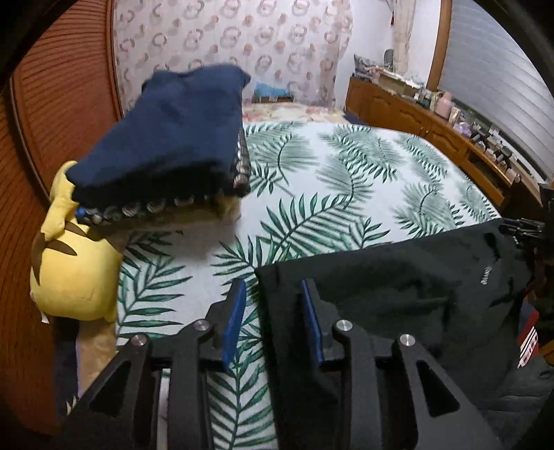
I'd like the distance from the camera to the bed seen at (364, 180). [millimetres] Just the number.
267
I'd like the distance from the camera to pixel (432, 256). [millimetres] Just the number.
169
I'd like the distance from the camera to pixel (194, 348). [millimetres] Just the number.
62
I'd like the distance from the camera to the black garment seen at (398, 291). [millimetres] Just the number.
143
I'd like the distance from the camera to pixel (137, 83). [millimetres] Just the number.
1288
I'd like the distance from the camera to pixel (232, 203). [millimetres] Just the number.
175
